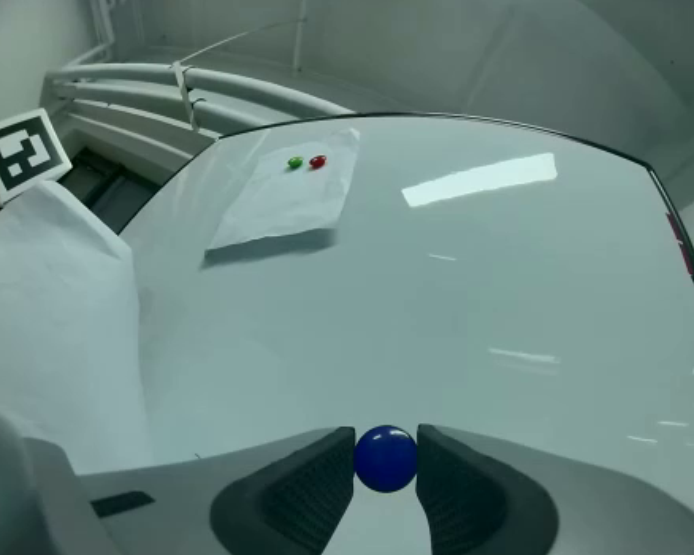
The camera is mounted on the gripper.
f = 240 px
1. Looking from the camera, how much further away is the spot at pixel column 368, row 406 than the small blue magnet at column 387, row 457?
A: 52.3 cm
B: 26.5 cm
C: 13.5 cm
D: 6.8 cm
D
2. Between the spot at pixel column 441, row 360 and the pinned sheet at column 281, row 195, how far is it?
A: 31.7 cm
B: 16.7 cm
A
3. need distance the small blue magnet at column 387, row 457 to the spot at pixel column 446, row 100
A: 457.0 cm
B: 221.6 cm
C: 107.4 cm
B
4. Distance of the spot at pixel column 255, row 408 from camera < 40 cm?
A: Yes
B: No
A
